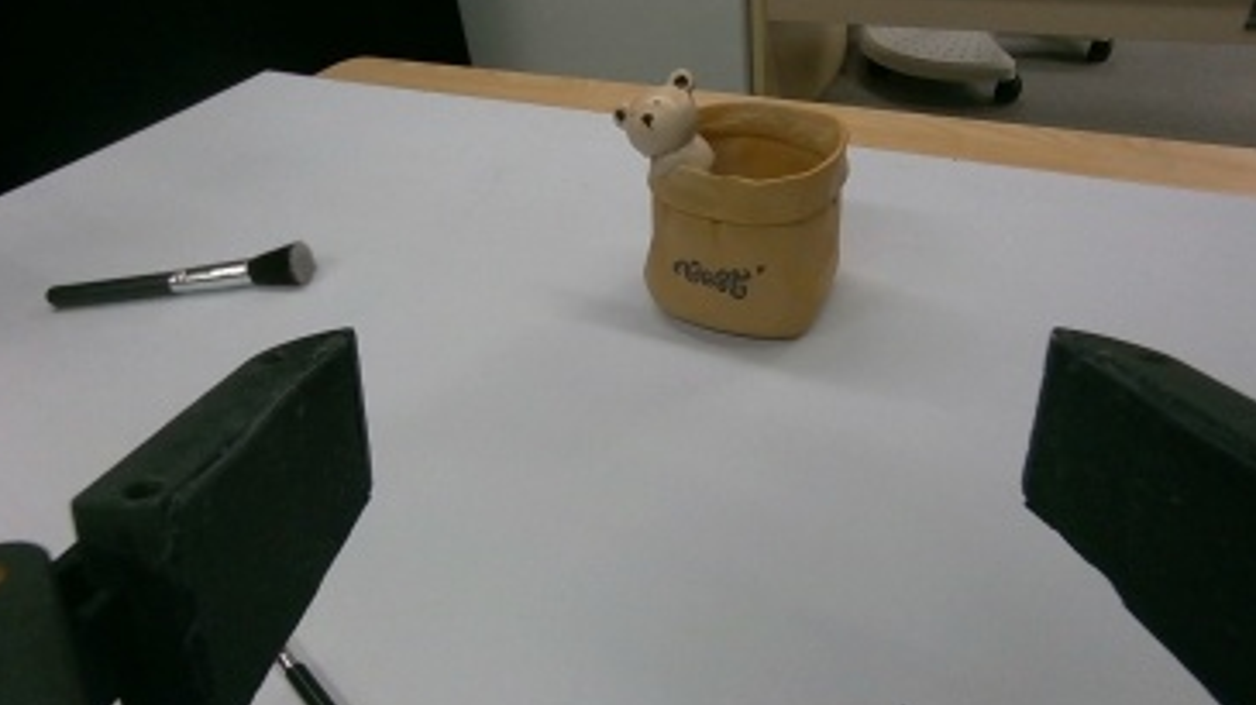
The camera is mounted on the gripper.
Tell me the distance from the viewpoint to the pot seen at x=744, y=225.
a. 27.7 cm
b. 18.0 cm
a. 27.7 cm
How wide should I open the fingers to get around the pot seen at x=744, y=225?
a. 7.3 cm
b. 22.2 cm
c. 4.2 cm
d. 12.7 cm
a. 7.3 cm
